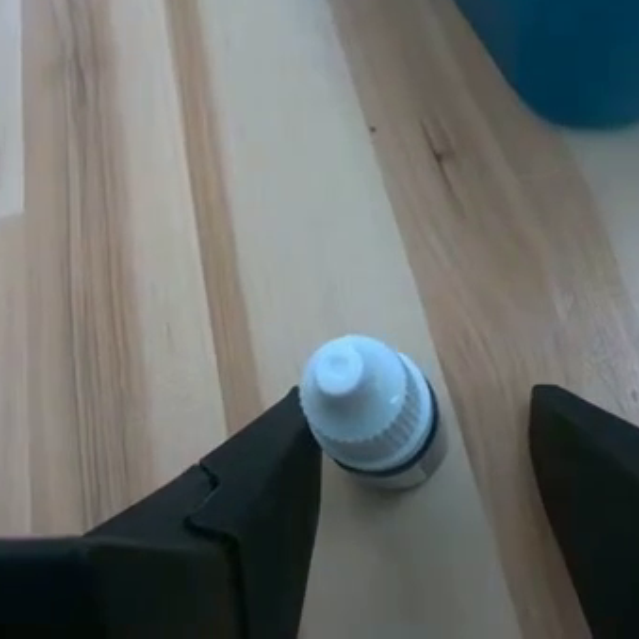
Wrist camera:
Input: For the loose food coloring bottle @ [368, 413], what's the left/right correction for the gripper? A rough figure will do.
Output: Just about 0.01 metres to the left.
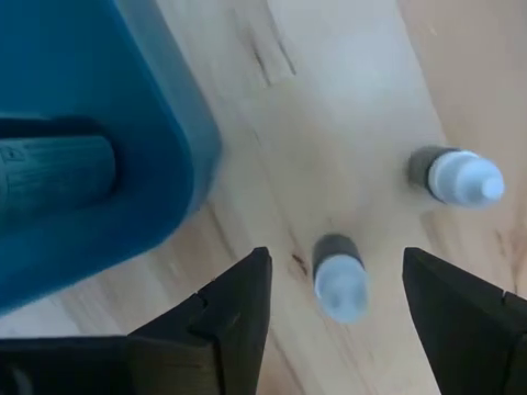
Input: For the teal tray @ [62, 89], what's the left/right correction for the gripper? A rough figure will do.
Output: Just about 0.10 metres to the left.
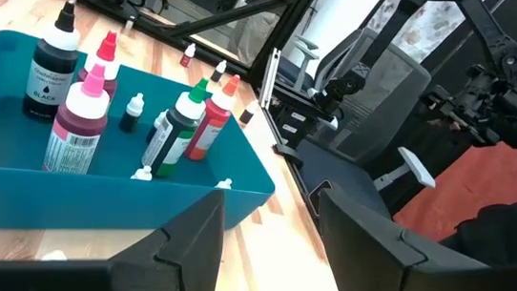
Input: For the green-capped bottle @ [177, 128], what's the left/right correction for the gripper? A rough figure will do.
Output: Just about 0.08 metres to the left.
